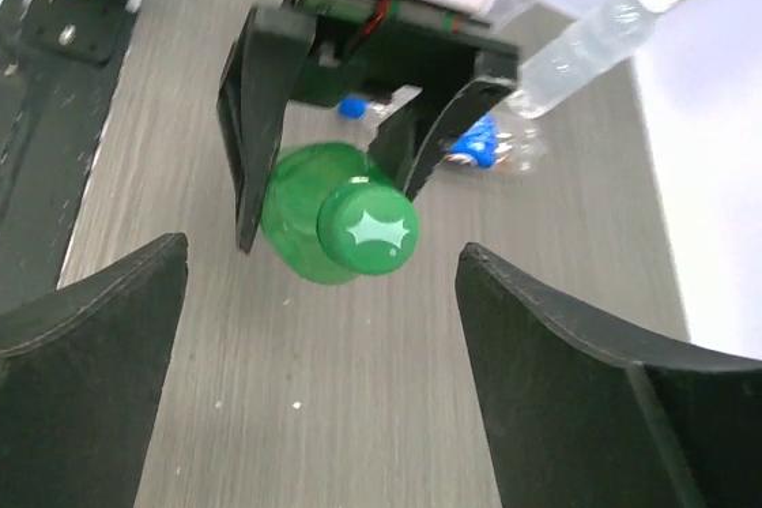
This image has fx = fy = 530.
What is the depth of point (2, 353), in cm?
6.9
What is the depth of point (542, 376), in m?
0.09
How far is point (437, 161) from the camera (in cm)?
24.3
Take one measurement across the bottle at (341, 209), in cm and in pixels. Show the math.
Physical span ~ 5.7 cm
Edge pixels: (284, 262), (381, 172)
Span in the image = sqrt((381 - 284)**2 + (262 - 172)**2) = 132 px
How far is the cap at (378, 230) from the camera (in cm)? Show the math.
Physical span ~ 3.3 cm
Edge pixels: (320, 211), (415, 243)
Span in the image = sqrt((415 - 320)**2 + (243 - 211)**2) = 100 px
Depth = focal length * physical span / span in the image = 530 * 3.3 / 100 = 17.5 cm
